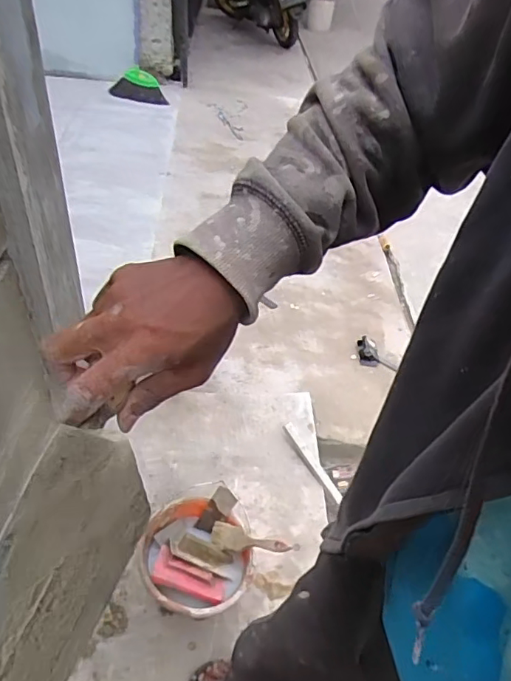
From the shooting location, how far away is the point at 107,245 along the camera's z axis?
2.06m

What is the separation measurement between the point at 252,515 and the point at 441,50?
1.15m

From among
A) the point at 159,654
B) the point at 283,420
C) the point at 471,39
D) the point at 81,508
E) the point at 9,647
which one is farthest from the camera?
the point at 283,420

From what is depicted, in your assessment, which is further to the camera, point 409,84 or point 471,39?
point 409,84

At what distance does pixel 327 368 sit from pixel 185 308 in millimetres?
1380

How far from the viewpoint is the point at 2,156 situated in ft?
2.74

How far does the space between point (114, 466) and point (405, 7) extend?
1.098 ft

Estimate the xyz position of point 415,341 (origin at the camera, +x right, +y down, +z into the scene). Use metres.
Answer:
(0.097, 0.001, 0.320)

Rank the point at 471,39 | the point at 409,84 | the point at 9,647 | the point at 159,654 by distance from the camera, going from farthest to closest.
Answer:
1. the point at 159,654
2. the point at 409,84
3. the point at 471,39
4. the point at 9,647

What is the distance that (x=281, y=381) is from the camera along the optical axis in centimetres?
157.7

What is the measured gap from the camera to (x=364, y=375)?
1687 millimetres

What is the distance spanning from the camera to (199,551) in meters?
1.08

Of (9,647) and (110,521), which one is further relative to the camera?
(110,521)

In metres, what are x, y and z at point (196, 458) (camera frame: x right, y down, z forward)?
(-0.151, 0.303, 1.362)

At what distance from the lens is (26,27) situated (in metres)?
0.85

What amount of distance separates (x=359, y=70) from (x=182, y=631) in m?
1.09

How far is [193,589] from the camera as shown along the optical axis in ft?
3.37

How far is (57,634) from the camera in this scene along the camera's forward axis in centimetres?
25.1

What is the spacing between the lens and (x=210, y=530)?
3.723 ft

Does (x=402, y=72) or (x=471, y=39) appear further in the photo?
(x=402, y=72)

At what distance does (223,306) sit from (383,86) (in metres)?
0.17

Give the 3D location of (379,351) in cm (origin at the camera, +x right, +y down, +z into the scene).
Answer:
(41.6, 3.6, 178.0)

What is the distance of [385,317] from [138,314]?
66.75 inches
